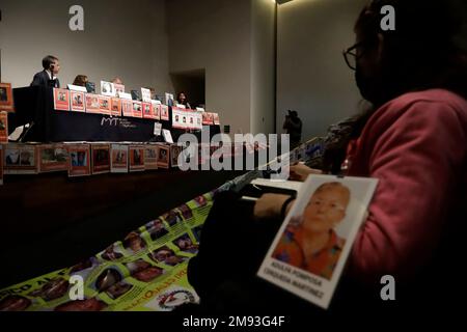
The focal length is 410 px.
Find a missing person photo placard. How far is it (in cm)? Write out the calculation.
Location: (318, 237)
Edges: (289, 291), (350, 177)
Span in pixels = √((350 − 289)² + (291 − 177)²) = 129 px
Physical span ≈ 28.6 cm
Depth = focal length × physical span ÷ span in pixels = 410 × 28.6 ÷ 129 = 90.9 cm
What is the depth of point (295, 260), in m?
0.90
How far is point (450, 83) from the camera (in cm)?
98.1
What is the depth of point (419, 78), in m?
1.00
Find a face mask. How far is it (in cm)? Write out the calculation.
Location: (364, 84)
Edges: (357, 65), (372, 102)
Span in pixels = √((372 − 357)² + (102 − 65)²) = 40 px
Physical span ≈ 10.7 cm
Depth = focal length × physical span ÷ span in pixels = 410 × 10.7 ÷ 40 = 109.7 cm
